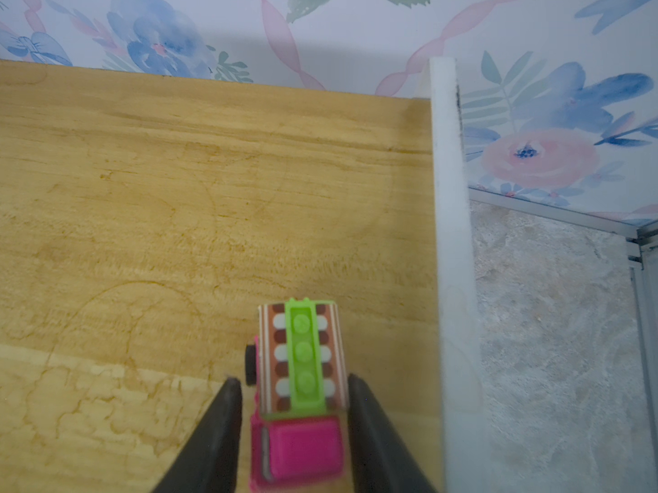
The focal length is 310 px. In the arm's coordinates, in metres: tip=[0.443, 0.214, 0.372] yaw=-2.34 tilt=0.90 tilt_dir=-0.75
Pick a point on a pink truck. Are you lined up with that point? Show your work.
Pink truck: pixel (299, 448)
Going straight down, the gripper lands at: (290, 393)
Error right in the picture ≈ 0.003 m
Error up in the picture ≈ -0.013 m
Picture right, in the arm's axes = (cos(yaw), sin(yaw)) = (cos(-2.34), sin(-2.34)) = (-0.696, -0.718)
Picture up, in the arm's axes = (-sin(yaw), cos(yaw)) = (0.718, -0.696)
Move = error right × picture right + error up × picture up = 0.003 × (-0.696, -0.718) + (-0.013) × (0.718, -0.696) = (-0.011, 0.007) m
New position = tip + move = (0.443, 0.214) + (-0.011, 0.007) = (0.432, 0.221) m
Length of the move = √((-0.011)² + 0.007²) = 0.013 m
Lined up (within 0.02 m)? 0.013 < 0.02, so yes
